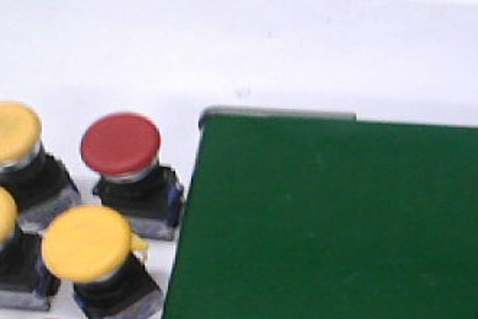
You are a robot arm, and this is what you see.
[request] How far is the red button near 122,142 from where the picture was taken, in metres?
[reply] 0.341 metres from the camera.
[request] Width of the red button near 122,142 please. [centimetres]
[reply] 3.6 centimetres, roughly.
